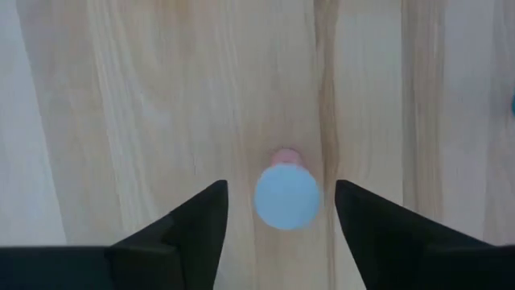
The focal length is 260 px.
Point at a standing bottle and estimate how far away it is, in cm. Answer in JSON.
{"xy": [287, 196], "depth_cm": 9.9}
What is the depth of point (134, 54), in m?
0.159
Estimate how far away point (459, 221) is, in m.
0.152
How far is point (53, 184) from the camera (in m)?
0.180
